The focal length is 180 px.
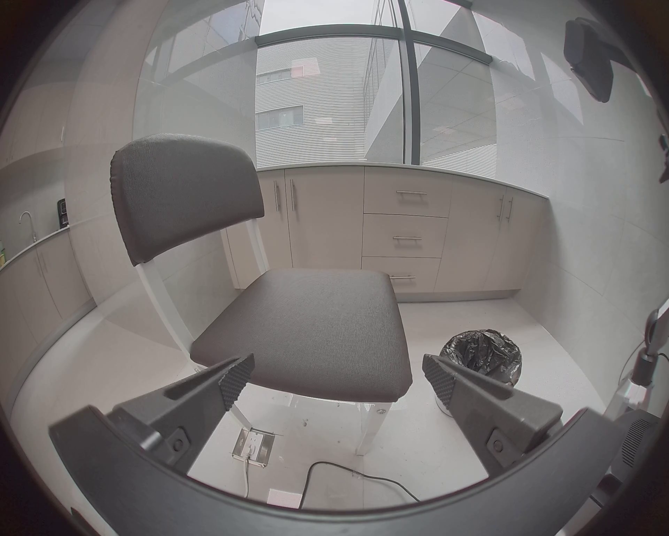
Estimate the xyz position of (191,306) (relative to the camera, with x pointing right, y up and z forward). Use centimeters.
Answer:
(-66.2, -17.4, 69.3)

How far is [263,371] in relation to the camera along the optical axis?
0.752ft

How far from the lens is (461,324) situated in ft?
2.944

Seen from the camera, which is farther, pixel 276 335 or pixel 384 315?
pixel 384 315

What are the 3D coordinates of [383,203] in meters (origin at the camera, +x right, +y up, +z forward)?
(0.229, 0.308, 0.819)

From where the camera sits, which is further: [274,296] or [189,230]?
[274,296]

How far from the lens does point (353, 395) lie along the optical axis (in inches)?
8.30

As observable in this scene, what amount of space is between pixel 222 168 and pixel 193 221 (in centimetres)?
14.8

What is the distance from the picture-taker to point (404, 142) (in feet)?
3.666

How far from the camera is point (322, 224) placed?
87.9 cm

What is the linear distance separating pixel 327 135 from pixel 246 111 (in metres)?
0.626

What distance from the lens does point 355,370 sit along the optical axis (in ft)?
0.752

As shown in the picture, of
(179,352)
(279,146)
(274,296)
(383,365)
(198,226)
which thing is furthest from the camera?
(279,146)

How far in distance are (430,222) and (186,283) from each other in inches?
47.13

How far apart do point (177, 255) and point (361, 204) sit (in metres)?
0.857

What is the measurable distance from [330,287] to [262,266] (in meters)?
0.252

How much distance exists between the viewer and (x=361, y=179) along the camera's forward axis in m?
0.781

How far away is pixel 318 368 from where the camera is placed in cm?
23.3

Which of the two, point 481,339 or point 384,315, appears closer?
point 384,315

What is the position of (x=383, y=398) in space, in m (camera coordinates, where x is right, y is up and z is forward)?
(0.065, -0.173, 0.207)

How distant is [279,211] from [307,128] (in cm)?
78.2

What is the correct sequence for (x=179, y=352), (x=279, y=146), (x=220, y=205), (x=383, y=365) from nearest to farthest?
(x=383, y=365)
(x=220, y=205)
(x=179, y=352)
(x=279, y=146)

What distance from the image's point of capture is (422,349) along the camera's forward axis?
777mm
